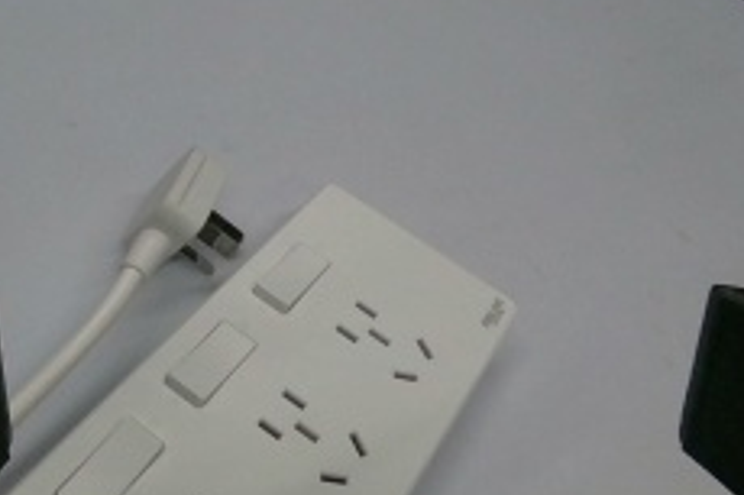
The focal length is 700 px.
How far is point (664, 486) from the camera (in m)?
0.249
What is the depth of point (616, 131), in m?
0.365
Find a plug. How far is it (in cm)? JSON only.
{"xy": [179, 224], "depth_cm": 23.4}
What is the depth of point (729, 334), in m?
0.086
